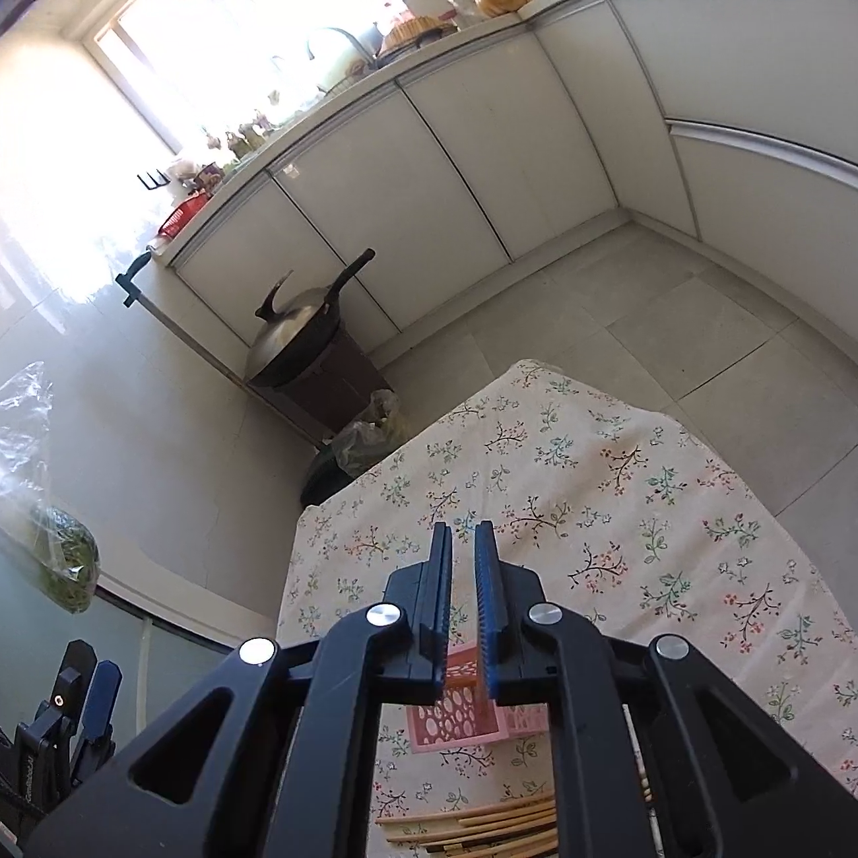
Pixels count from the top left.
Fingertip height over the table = 24.9 centimeters
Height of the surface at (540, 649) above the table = 27.9 centimeters
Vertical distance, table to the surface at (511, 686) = 28.5 centimeters
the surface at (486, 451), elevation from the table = 0.0 centimeters
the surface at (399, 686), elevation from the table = 29.5 centimeters
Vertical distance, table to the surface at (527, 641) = 27.9 centimeters
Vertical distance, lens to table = 35.7 centimeters
